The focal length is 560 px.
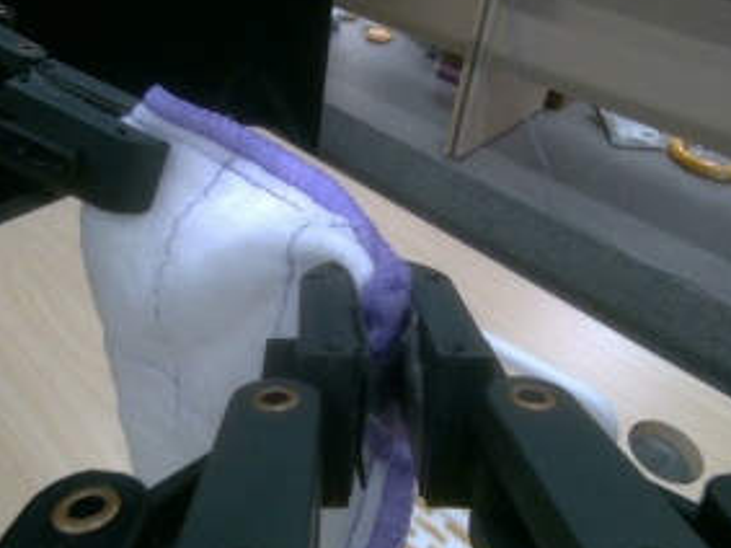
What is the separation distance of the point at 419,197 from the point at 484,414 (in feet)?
5.392

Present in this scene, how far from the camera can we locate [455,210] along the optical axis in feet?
5.428

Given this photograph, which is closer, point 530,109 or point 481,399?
point 481,399

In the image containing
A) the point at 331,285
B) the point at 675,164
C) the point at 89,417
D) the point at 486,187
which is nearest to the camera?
the point at 331,285

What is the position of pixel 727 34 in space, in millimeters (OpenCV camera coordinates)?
(781, -519, 1280)

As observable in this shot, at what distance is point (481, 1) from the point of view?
1.584 m

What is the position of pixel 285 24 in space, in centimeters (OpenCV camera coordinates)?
(-20.3, -63.0, 139.6)

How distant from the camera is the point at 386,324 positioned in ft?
0.310

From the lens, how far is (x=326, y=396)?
7.6 centimetres

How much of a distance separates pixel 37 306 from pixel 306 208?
41.5 cm

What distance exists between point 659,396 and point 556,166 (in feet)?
5.090

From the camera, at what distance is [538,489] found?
5.7 cm

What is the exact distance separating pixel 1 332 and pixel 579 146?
1.937 metres

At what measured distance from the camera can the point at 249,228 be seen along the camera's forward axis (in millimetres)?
118

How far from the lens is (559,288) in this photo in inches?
57.39

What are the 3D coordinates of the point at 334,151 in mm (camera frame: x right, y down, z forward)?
(-105, -404, 1845)

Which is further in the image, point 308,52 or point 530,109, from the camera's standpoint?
point 530,109

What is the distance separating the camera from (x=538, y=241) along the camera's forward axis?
1581mm

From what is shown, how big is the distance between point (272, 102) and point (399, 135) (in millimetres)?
516

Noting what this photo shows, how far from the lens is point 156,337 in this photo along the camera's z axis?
0.136 meters

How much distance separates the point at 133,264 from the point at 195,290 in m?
0.030

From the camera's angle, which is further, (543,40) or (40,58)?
(543,40)

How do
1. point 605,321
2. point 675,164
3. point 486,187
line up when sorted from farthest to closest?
point 675,164 → point 486,187 → point 605,321
